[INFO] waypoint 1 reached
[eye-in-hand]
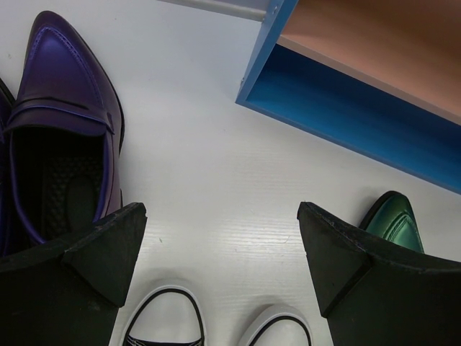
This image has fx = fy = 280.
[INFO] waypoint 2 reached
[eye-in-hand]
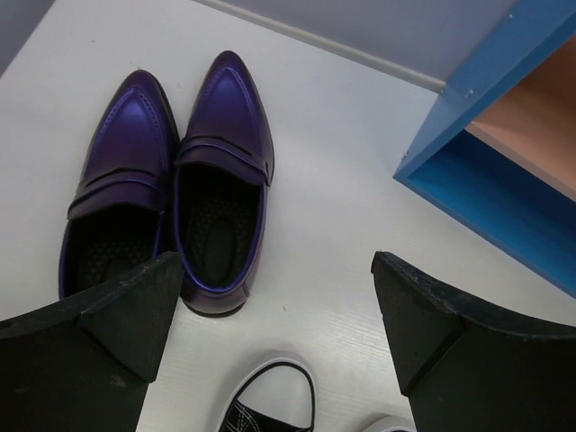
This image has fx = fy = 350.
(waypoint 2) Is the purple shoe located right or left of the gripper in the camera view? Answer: left
